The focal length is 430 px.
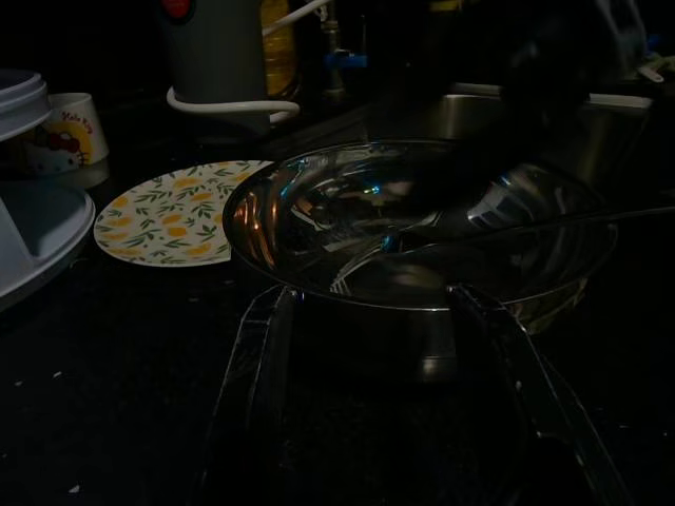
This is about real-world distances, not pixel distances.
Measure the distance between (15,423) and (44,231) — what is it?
6.77 inches

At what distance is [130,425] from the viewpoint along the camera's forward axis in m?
0.191

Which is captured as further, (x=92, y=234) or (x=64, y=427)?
(x=92, y=234)

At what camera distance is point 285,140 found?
22.21 inches

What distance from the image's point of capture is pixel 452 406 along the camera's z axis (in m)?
0.191

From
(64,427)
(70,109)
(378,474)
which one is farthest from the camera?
(70,109)

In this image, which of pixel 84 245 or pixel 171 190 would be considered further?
pixel 171 190

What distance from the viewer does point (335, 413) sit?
0.625 ft

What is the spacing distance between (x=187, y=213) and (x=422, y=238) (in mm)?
215

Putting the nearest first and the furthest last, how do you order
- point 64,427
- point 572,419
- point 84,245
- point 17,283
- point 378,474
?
point 572,419 → point 378,474 → point 64,427 → point 17,283 → point 84,245

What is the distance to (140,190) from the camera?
400mm

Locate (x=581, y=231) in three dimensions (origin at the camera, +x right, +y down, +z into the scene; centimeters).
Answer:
(10.2, -0.6, 17.9)

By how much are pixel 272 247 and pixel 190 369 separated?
77 mm

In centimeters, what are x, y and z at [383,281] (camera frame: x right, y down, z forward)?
(2.3, 1.9, 22.6)

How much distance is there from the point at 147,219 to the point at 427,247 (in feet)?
0.793

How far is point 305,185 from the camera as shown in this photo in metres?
0.241

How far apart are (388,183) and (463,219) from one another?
0.158 ft

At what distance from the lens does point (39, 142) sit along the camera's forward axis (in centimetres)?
38.5

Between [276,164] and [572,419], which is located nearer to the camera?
[572,419]

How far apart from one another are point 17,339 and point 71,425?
8.5 cm

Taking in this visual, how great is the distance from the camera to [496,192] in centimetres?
23.8

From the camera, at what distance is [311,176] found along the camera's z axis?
243 millimetres

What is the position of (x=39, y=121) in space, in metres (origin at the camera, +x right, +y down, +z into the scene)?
(-0.194, -0.080, 0.274)
